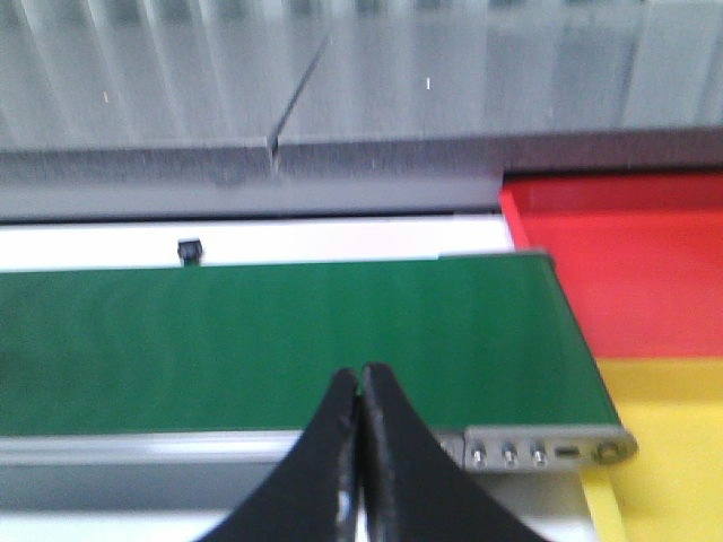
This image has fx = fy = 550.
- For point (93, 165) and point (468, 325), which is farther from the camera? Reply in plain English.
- Seen from the camera, of point (93, 165) and point (468, 325) the further one is point (93, 165).
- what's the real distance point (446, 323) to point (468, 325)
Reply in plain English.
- Between point (446, 323) and point (468, 325), the distance is 0.013 meters.
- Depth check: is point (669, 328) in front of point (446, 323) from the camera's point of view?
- No
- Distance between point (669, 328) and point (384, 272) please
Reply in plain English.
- The real-world distance between point (669, 328) and point (384, 272) is approximately 0.220 meters.
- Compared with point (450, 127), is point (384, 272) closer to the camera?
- Yes
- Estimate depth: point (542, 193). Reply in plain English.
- Point (542, 193) lies at roughly 0.553 meters from the camera.
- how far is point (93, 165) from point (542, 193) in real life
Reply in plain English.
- The distance separating point (542, 193) and point (93, 165) is roughly 0.444 meters.
